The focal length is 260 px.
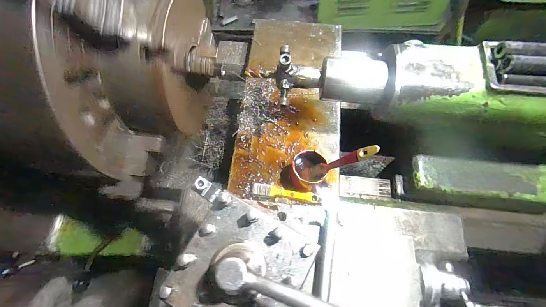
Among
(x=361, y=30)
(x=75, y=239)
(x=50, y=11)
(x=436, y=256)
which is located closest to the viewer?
(x=50, y=11)

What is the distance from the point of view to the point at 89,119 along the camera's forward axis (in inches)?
13.06

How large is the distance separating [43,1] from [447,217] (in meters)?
0.682

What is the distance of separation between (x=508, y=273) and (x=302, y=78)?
37.49 inches

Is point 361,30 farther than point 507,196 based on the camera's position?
Yes

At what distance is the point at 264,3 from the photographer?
143.3cm

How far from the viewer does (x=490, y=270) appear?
880 mm

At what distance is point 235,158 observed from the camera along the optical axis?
20.27 inches

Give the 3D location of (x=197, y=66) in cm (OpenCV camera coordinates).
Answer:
(-11.4, -13.2, 39.1)

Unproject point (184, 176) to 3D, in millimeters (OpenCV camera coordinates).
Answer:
(-241, 62, 710)

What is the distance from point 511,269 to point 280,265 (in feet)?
3.024

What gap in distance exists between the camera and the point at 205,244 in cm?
30.5

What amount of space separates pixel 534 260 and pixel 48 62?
116.2 cm

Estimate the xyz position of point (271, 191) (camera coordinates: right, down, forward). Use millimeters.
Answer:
(-3, 71, 480)

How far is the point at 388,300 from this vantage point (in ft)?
1.265

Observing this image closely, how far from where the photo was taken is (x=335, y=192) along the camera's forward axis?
19.73 inches

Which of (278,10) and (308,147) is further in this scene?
(278,10)

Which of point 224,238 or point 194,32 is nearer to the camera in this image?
point 224,238

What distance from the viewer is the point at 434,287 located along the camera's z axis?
14.46 inches

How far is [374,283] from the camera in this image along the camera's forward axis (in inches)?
16.12

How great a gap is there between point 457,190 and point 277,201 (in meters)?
0.351

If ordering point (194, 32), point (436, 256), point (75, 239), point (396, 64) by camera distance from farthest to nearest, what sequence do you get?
point (75, 239) → point (436, 256) → point (194, 32) → point (396, 64)
